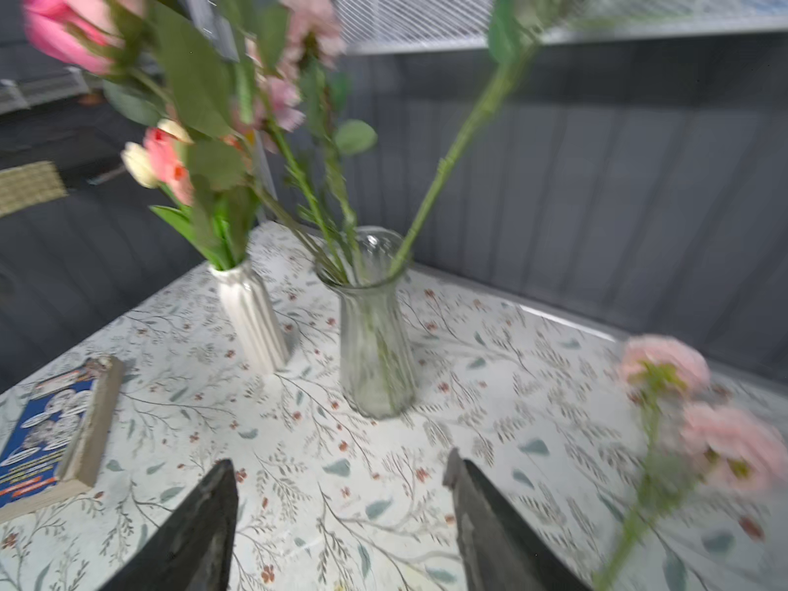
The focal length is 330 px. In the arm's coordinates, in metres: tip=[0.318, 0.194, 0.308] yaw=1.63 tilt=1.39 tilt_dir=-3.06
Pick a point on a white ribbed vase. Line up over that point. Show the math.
White ribbed vase: at (242, 292)
Spot straight below the gripper: below the image
Error right in the image ≈ -0.153 m
Error up in the image ≈ 0.284 m
Image right, in the arm's axes = (cos(yaw), sin(yaw)) = (cos(1.63), sin(1.63)) = (-0.059, 0.998)
Image up, in the arm's axes = (-sin(yaw), cos(yaw)) = (-0.998, -0.059)
Move = error right · image right + error up · image up = -0.153 · (-0.059, 0.998) + 0.284 · (-0.998, -0.059) = (-0.274, -0.169) m
Goal = tip + move = (0.318, 0.194) + (-0.274, -0.169) = (0.044, 0.025) m
Length of the move = √((-0.274)² + (-0.169)²) = 0.322 m
Lined up before moving (within 0.02 m)? 0.322 ≥ 0.02, so no
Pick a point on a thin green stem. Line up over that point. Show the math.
Thin green stem: at (508, 72)
Spot straight below the gripper: below the image
Error right in the image ≈ 0.110 m
Error up in the image ≈ 0.207 m
Image right, in the arm's axes = (cos(yaw), sin(yaw)) = (cos(1.63), sin(1.63)) = (-0.059, 0.998)
Image up, in the arm's axes = (-sin(yaw), cos(yaw)) = (-0.998, -0.059)
Move = error right · image right + error up · image up = 0.110 · (-0.059, 0.998) + 0.207 · (-0.998, -0.059) = (-0.213, 0.098) m
Goal = tip + move = (0.318, 0.194) + (-0.213, 0.098) = (0.105, 0.292) m
Length of the move = √((-0.213)² + 0.098²) = 0.234 m
Lined up before moving (within 0.02 m)? 0.234 ≥ 0.02, so no
